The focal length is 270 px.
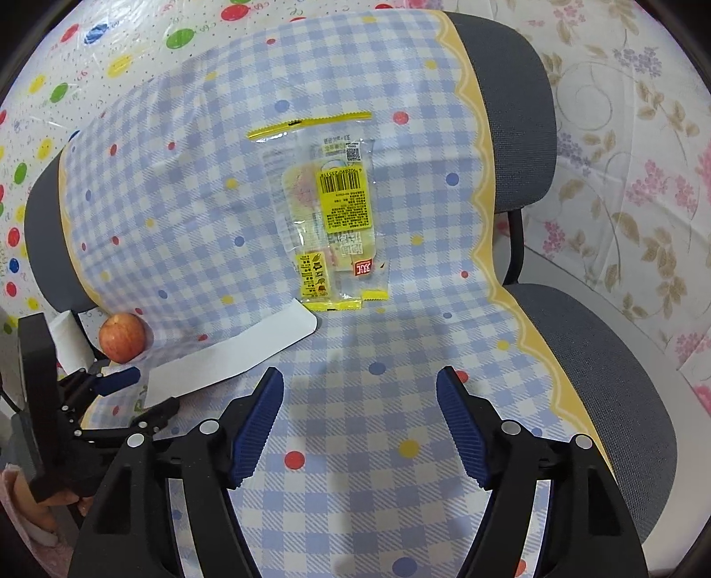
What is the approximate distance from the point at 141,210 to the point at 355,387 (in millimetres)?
300

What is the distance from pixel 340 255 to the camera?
290 millimetres

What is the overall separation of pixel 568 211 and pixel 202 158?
1.650ft

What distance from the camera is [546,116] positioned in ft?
0.68

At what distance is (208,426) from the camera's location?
73 mm

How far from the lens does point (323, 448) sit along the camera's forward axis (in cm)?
18.1

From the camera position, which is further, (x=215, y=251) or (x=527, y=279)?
(x=527, y=279)

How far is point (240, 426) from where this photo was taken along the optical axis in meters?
0.07

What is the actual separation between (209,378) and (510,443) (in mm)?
269

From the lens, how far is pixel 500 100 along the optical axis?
0.21 m

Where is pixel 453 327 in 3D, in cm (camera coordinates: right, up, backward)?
(9.6, -2.5, -26.5)

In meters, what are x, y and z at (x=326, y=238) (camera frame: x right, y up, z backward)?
(-0.034, 0.067, -0.281)

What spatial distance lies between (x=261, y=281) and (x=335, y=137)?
18.3 centimetres

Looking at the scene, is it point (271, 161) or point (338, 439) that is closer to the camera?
point (338, 439)

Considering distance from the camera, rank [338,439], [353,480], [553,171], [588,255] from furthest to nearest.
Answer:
[588,255] > [553,171] > [338,439] > [353,480]

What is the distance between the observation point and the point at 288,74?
0.20 meters

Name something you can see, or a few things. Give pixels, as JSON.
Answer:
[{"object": "grey chair", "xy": [600, 356]}]

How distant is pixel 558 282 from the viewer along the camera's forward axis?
389mm
